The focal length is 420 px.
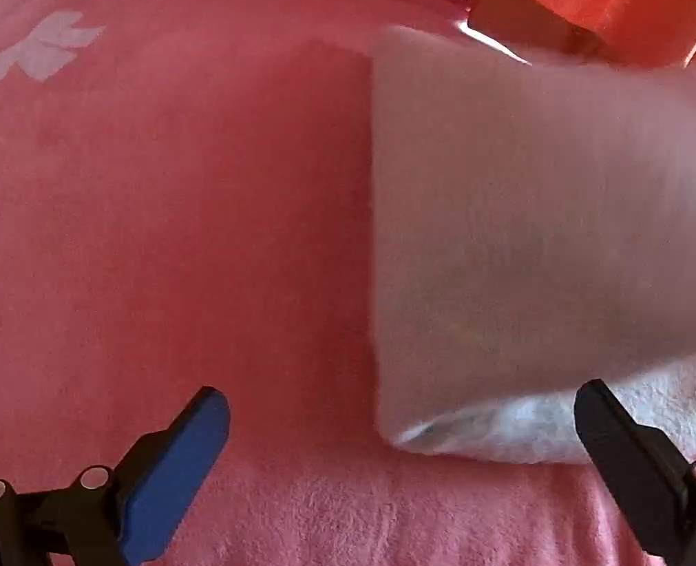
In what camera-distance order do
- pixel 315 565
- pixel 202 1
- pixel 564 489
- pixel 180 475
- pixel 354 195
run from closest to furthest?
pixel 180 475 → pixel 315 565 → pixel 564 489 → pixel 354 195 → pixel 202 1

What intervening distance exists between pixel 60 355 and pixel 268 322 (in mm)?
93

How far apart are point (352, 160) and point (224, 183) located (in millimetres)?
76

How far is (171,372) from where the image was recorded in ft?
0.511

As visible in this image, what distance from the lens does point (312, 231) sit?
206 millimetres

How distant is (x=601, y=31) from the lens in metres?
0.321

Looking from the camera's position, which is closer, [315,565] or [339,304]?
[315,565]

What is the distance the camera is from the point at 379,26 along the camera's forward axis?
0.339m

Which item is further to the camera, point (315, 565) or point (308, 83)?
point (308, 83)

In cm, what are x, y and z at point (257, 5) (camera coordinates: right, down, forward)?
(-8.7, -24.2, 31.1)

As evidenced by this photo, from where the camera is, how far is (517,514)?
15.8 centimetres

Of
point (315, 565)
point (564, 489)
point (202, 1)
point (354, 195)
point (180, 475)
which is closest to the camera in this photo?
point (180, 475)

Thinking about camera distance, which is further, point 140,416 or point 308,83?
point 308,83

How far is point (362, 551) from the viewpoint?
13.8 cm

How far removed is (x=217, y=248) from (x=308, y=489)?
111mm

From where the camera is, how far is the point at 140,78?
23.3cm

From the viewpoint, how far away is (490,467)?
6.56 inches

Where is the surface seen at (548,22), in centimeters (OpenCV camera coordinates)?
(20.5, -27.6, 34.8)

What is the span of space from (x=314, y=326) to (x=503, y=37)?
399 mm

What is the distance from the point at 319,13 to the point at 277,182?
217 millimetres

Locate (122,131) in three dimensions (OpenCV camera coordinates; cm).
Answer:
(-13.2, -8.5, 20.8)

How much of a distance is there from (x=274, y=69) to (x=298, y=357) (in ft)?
0.669

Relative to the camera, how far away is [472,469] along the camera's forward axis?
0.165m
